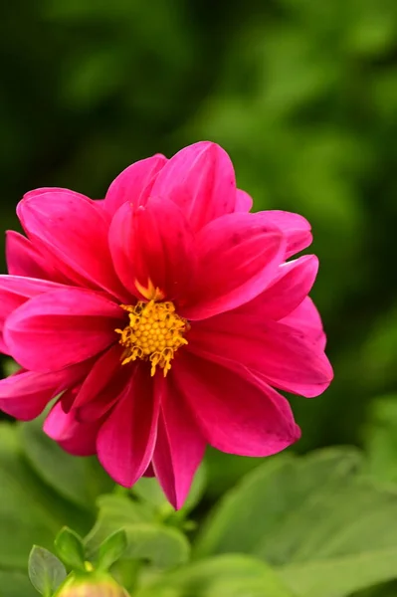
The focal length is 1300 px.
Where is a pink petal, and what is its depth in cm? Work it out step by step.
Position in the image: (265, 351)
Edge pixels: (192, 325), (332, 376)
Size in the image = sqrt((332 - 192)^2 + (376 - 325)^2) = 149 px
True size: about 3.7 cm
Distance = focal length * true size / size in the image = 1300 * 3.7 / 149 = 32.3 cm
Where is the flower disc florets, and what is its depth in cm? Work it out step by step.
Position in the image: (152, 333)
Edge pixels: (151, 374), (158, 302)
Size in the image = sqrt((158 - 151)^2 + (374 - 302)^2) = 72 px
True size: about 1.8 cm
Distance = focal length * true size / size in the image = 1300 * 1.8 / 72 = 32.5 cm
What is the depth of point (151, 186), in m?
0.33
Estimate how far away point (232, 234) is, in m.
0.32
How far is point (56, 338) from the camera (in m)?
0.31
